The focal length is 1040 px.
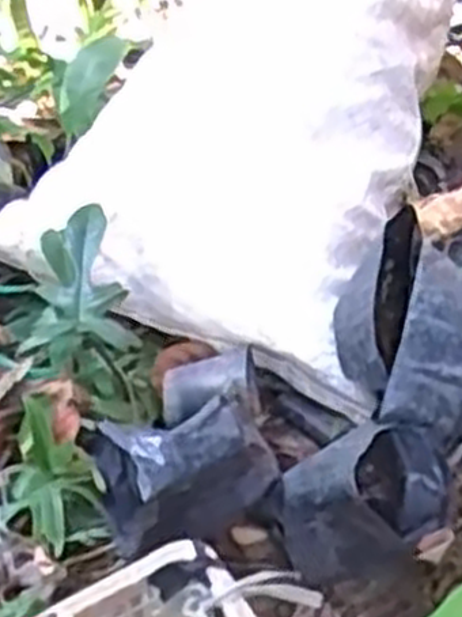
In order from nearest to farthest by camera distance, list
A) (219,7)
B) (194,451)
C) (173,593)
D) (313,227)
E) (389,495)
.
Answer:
(173,593)
(194,451)
(389,495)
(313,227)
(219,7)

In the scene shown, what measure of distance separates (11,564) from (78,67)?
0.555m

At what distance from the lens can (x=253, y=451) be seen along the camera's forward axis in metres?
0.854

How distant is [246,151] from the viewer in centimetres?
108.0

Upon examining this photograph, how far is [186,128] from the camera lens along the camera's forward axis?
3.661 feet

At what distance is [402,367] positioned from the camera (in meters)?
0.856

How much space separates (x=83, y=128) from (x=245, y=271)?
0.311 meters

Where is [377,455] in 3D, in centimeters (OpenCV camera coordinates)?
(12.4, 12.3, 90.8)

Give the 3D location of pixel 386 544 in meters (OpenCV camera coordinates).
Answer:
(0.120, 0.179, 0.834)

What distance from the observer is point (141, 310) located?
3.333ft

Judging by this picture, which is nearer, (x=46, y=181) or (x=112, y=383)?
(x=112, y=383)

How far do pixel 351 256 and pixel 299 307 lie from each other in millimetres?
88

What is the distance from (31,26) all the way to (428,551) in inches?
49.01

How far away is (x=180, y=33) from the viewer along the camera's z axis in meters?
1.182

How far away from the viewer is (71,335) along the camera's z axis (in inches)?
36.85

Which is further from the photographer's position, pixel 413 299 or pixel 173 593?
pixel 413 299

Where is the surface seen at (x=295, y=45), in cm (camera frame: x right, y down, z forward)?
(6.9, -28.0, 108.7)

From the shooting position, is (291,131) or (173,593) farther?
(291,131)

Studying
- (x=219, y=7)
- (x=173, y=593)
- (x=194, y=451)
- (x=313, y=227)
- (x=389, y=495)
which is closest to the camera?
(x=173, y=593)

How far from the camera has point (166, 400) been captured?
0.982 meters

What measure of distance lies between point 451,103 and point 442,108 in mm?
14

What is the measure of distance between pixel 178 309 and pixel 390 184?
277 millimetres

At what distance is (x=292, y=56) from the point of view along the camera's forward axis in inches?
42.80
